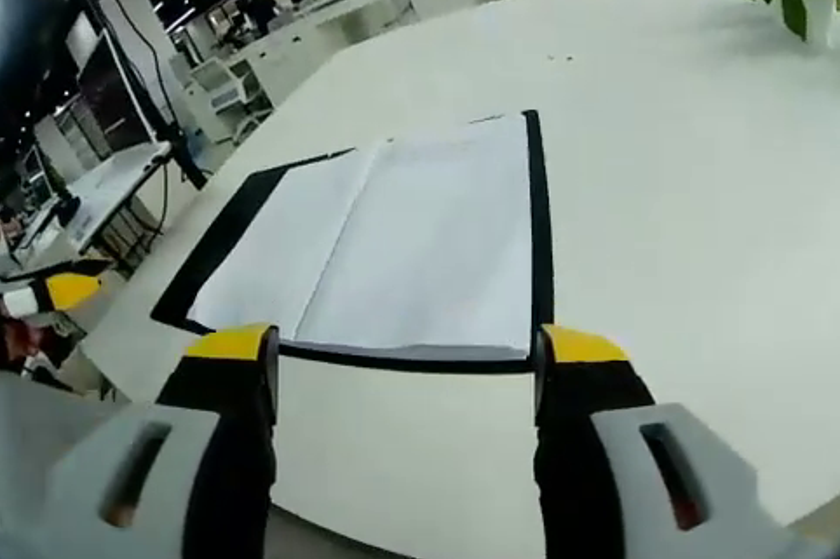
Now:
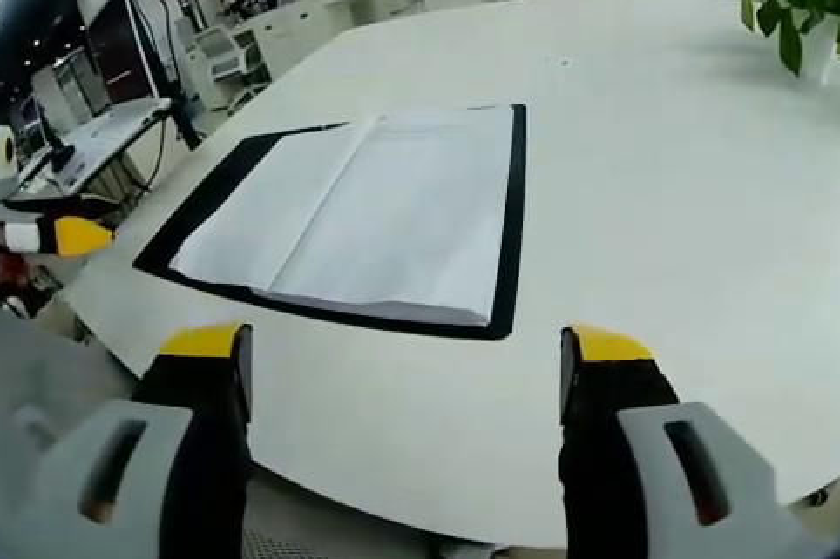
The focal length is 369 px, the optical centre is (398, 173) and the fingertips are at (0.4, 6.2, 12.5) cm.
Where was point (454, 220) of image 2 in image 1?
[480, 245]
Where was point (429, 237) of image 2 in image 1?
[456, 268]
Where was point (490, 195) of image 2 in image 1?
[514, 214]
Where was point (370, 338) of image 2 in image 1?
[404, 381]
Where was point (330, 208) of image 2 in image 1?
[347, 244]
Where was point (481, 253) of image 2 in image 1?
[513, 279]
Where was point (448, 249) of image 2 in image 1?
[478, 279]
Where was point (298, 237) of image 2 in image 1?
[317, 279]
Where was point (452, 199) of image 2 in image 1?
[475, 223]
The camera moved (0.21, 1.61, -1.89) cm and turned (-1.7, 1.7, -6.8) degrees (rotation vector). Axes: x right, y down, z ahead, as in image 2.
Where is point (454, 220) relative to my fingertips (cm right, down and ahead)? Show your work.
Match in image 1: (480, 245)
Lens distortion: too large to triangulate
Depth by eye: about 30.4 cm
Right of the camera = (x - centre x) * depth / focal length = (454 - 398) * 30.4 / 369 = 4.6 cm
Down from the camera = (y - centre y) * depth / focal length = (220 - 173) * 30.4 / 369 = 3.9 cm
Offset = (right, down, depth) - fingertips = (4.6, 3.9, 30.4) - (0.4, 6.2, 12.5) = (4.2, -2.3, 17.9) cm
Between the fingers? no
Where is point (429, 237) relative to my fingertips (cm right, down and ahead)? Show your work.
Match in image 1: (456, 268)
Lens distortion: too large to triangulate
Depth by eye: about 29.5 cm
Right of the camera = (x - centre x) * depth / focal length = (429 - 398) * 29.5 / 369 = 2.5 cm
Down from the camera = (y - centre y) * depth / focal length = (237 - 173) * 29.5 / 369 = 5.1 cm
Offset = (right, down, depth) - fingertips = (2.5, 5.1, 29.5) - (0.4, 6.2, 12.5) = (2.1, -1.1, 17.0) cm
Between the fingers? no
